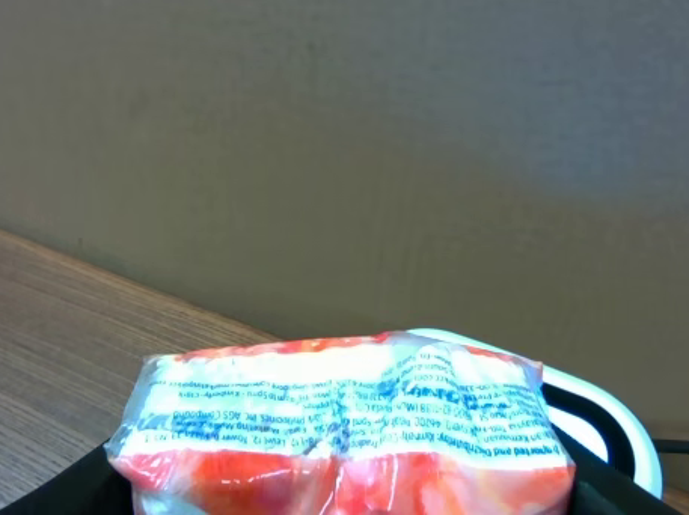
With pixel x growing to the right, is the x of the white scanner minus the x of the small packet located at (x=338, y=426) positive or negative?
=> positive
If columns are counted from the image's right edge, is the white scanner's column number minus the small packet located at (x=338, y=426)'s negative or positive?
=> negative
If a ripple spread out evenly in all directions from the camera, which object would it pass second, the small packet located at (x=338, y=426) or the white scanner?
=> the white scanner
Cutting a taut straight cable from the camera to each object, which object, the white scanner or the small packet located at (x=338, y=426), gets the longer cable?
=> the white scanner
